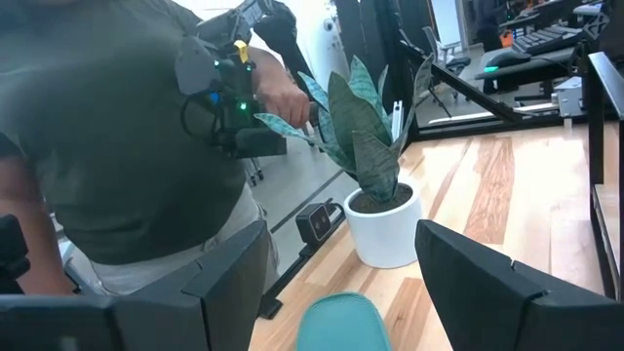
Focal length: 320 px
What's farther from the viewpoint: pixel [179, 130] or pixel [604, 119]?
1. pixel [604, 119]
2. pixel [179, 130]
2
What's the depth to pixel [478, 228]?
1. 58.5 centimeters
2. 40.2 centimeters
2
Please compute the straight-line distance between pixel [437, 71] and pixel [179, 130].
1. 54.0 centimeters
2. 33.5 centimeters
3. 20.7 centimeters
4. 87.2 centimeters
1
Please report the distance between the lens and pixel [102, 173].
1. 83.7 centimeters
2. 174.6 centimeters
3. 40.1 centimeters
3
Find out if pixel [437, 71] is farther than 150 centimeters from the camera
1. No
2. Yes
1
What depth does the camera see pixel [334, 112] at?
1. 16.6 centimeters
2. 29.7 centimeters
2
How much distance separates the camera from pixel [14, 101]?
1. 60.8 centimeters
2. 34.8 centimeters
2
